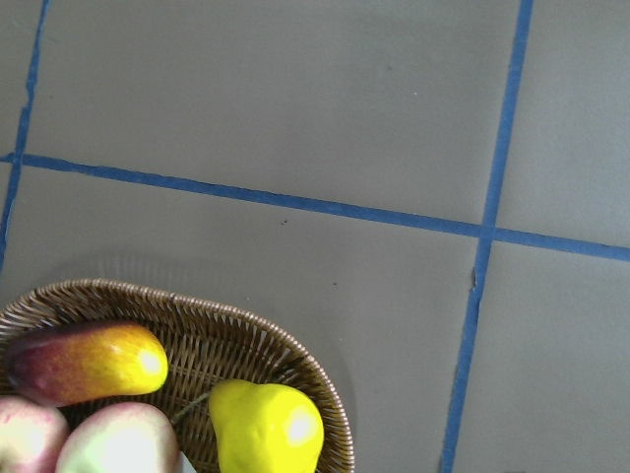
the yellow-green oblong fruit @ column 71, row 364_width ... 5.5 cm.
closer to viewer the basket vs the stubby yellow pear @ column 268, row 424 ... The stubby yellow pear.
depth reading for the yellow-green oblong fruit @ column 71, row 364 ... 32.0 cm.
